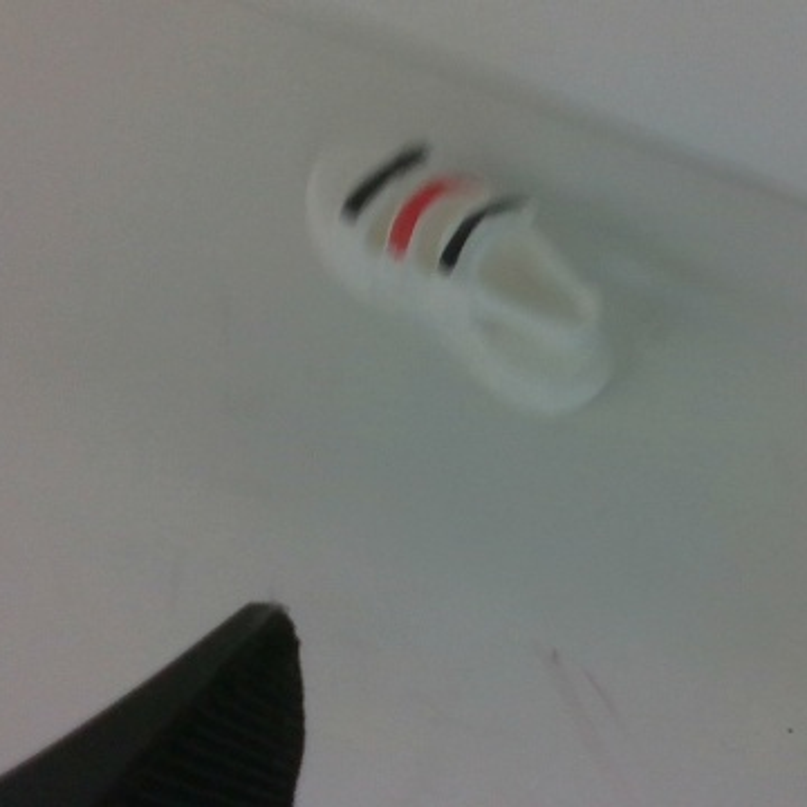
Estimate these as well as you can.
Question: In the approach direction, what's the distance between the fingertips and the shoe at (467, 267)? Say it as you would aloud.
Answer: twenty-three centimetres

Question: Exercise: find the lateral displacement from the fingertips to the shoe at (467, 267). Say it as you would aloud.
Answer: left four centimetres

